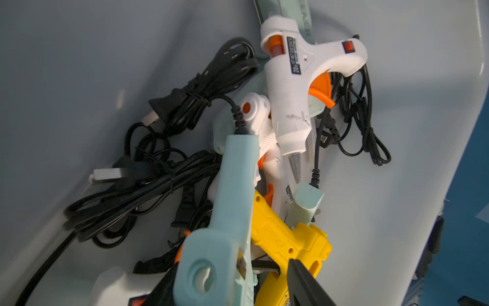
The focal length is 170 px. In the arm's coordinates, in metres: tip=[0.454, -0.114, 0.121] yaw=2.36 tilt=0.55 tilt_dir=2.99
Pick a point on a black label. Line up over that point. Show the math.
Black label: pixel (291, 40)
Going straight down, the gripper lands at: (205, 209)
Error right in the image ~ 0.065 m
Error up in the image ~ 0.135 m
Image right, in the arm's axes = (cos(yaw), sin(yaw)) = (cos(2.36), sin(2.36)) = (-0.710, 0.704)
Image up, in the arm's axes = (-sin(yaw), cos(yaw)) = (-0.704, -0.710)
Move = error right * image right + error up * image up = 0.065 * (-0.710, 0.704) + 0.135 * (-0.704, -0.710) = (-0.141, -0.050) m
New position = tip + move = (0.454, -0.114) + (-0.141, -0.050) = (0.313, -0.164) m
Distance to move = sqrt((-0.141)**2 + (-0.050)**2) = 0.150 m
Already lined up (within 0.02 m)? 0.150 >= 0.02, so no
